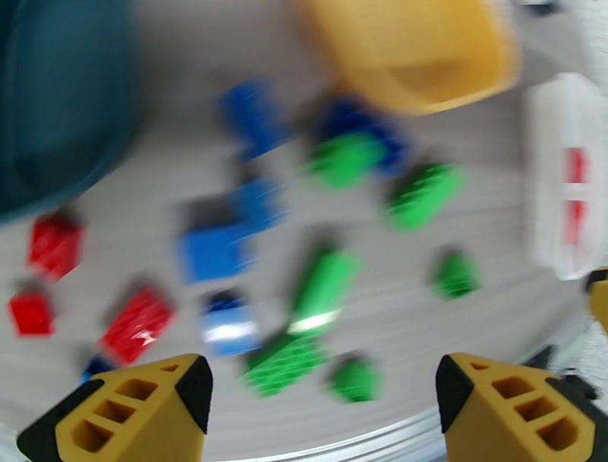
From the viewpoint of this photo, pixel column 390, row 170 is 23.3 cm away.
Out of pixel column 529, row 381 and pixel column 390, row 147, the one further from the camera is pixel column 390, row 147.
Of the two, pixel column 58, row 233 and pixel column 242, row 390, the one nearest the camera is pixel column 58, row 233.
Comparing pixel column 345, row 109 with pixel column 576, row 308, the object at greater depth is pixel column 576, row 308.
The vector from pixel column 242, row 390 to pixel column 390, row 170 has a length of 21.8 cm.
